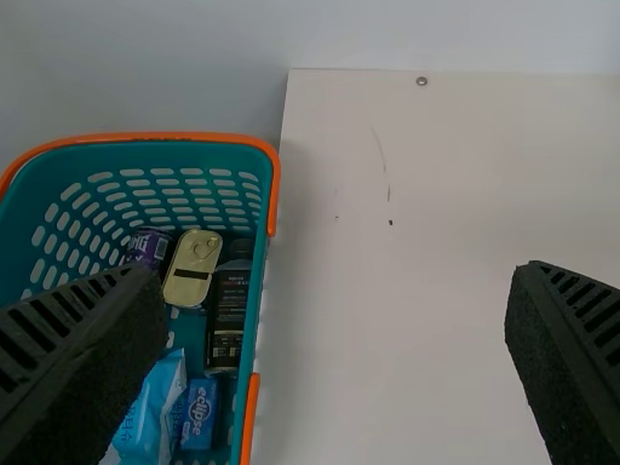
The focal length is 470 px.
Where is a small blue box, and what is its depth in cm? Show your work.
Position in the image: (200, 414)
Endpoints: (195, 449), (205, 377)
Span in the image = √((205 - 195)² + (449 - 377)²) = 73 px
True span ≈ 7.5 cm
Depth = focal length · true span / span in the image = 470 · 7.5 / 73 = 48.3 cm
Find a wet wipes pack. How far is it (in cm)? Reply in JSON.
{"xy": [139, 435], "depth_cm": 48.6}
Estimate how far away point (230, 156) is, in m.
0.514
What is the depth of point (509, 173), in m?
0.537
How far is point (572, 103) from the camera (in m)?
0.588
